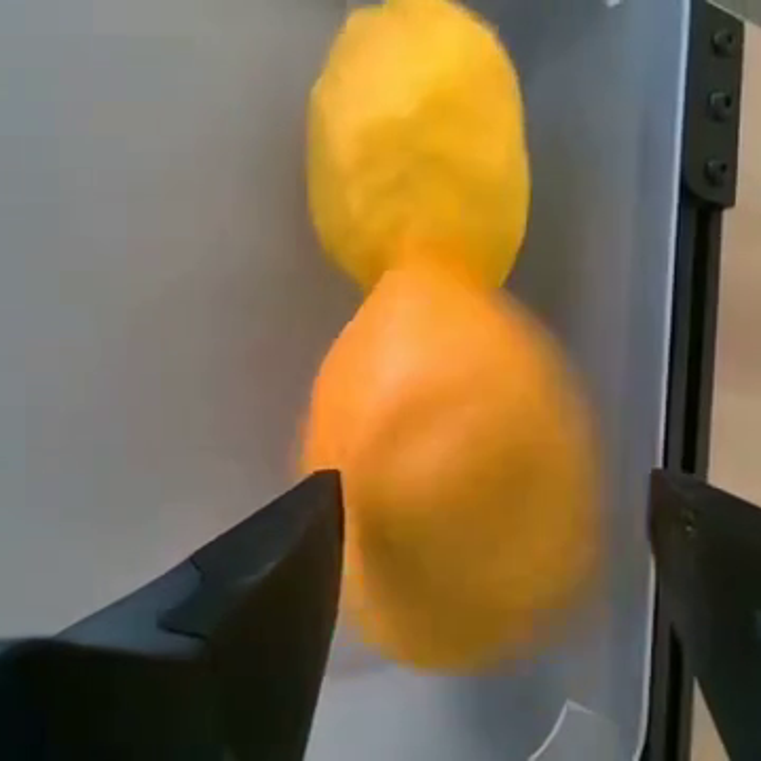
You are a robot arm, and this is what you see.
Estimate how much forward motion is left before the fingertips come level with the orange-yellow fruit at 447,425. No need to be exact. About 0.02 m, forward only.
